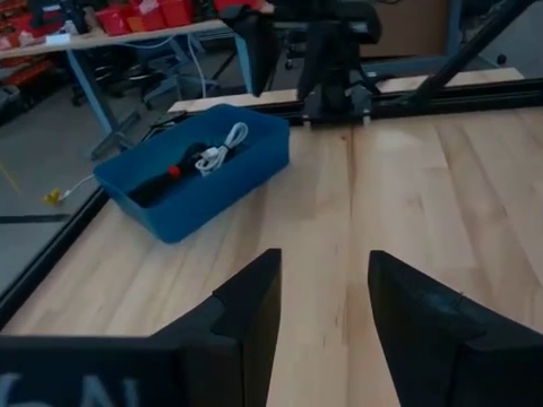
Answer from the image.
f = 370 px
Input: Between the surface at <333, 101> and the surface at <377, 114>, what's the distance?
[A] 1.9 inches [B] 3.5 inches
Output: B
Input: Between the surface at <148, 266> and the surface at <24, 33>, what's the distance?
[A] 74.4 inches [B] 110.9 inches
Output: B
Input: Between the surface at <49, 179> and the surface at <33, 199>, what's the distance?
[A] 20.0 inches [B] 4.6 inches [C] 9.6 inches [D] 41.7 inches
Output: C
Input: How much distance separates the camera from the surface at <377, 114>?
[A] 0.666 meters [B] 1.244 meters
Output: A
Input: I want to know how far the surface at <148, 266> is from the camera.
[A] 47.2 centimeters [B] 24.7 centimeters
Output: A
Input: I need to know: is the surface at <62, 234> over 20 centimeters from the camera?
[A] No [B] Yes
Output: B
